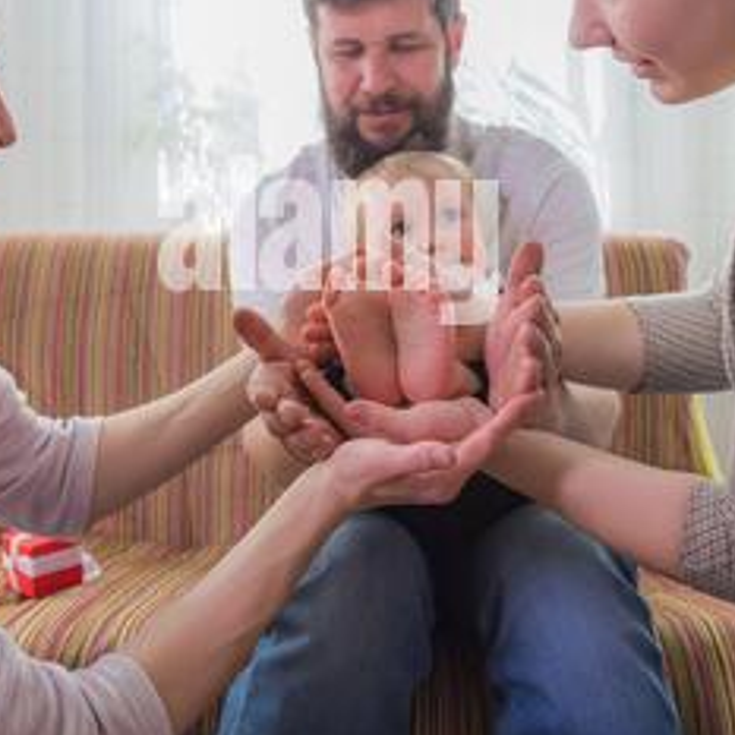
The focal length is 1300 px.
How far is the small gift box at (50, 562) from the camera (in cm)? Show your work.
Opposite edges: (1, 566), (98, 566)
True span ≈ 10.4 cm
Span in pixels = 98 − 1 = 97 px
Depth = focal length × true span ÷ span in pixels = 1300 × 10.4 ÷ 97 = 139.4 cm
